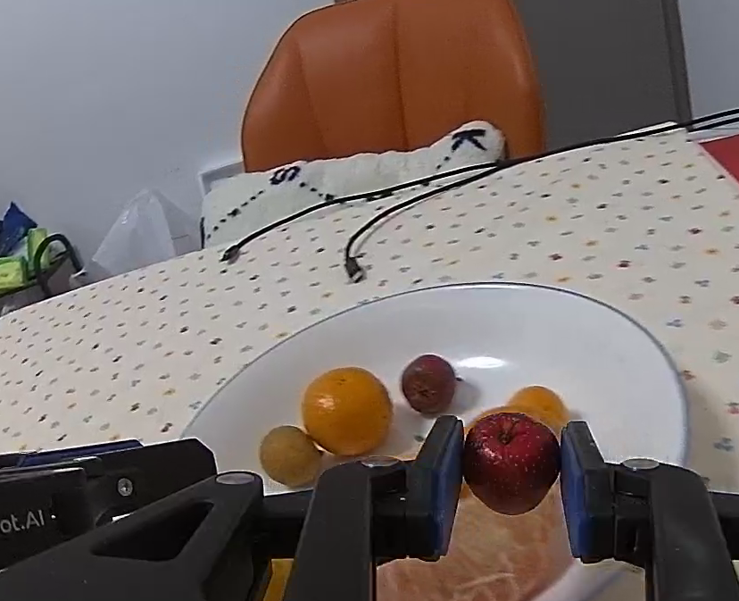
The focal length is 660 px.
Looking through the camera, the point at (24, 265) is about 1.81 metres away.
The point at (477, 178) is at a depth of 0.56 metres.
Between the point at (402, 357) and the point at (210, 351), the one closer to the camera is the point at (402, 357).
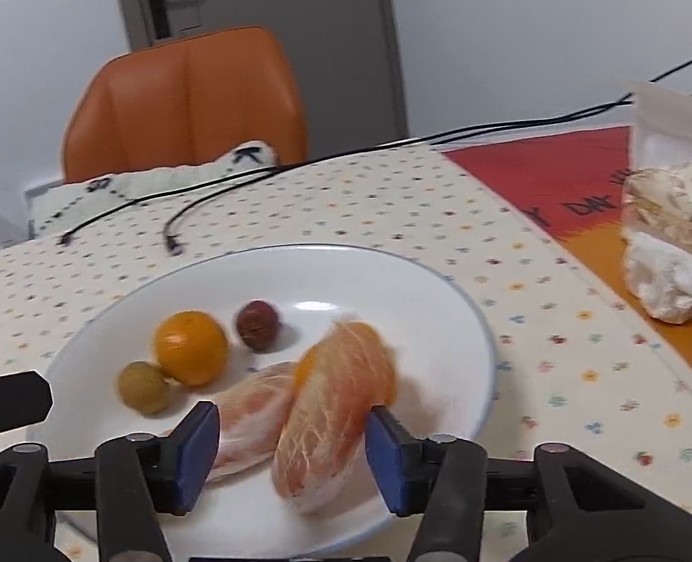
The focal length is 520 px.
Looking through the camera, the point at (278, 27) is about 1.58 metres away.
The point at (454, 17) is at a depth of 1.29 metres.
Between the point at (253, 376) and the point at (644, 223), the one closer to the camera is the point at (253, 376).
